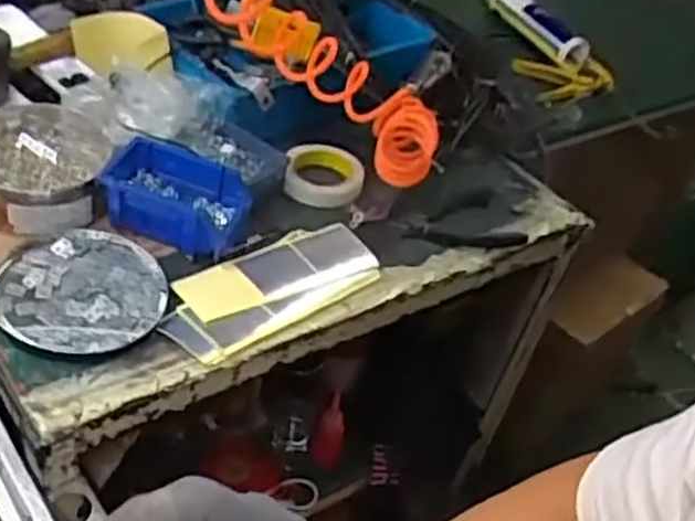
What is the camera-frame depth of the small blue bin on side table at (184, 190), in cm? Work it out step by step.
Edges: (103, 171), (248, 226)
True span across the line of sight: about 18.3 cm
Span in pixels = sqrt((248 - 103)^2 + (226 - 171)^2) = 155 px
Focal length: about 820 px
Depth = focal length * true span / span in pixels = 820 * 18.3 / 155 = 96.8 cm
